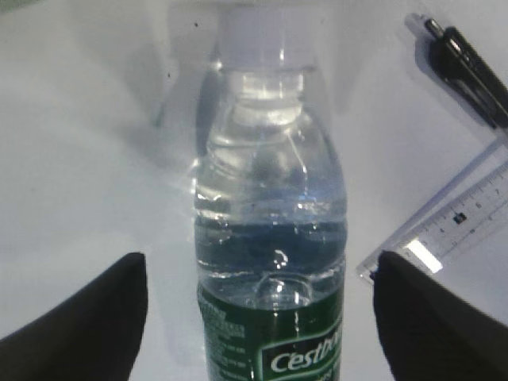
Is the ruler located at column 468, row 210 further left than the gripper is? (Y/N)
N
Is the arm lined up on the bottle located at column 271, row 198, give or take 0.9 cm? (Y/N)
N
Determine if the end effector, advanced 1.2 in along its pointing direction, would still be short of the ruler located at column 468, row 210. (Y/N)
Y
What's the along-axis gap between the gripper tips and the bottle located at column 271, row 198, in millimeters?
18
